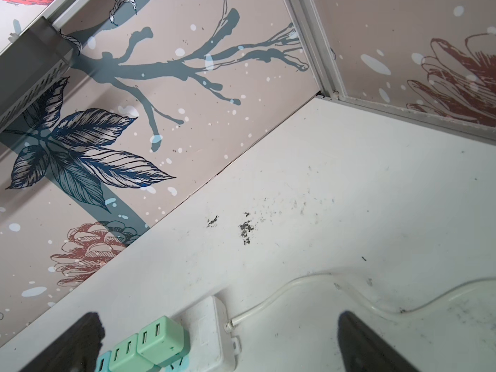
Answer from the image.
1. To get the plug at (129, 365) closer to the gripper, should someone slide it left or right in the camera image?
Right.
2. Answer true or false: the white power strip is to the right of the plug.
True.
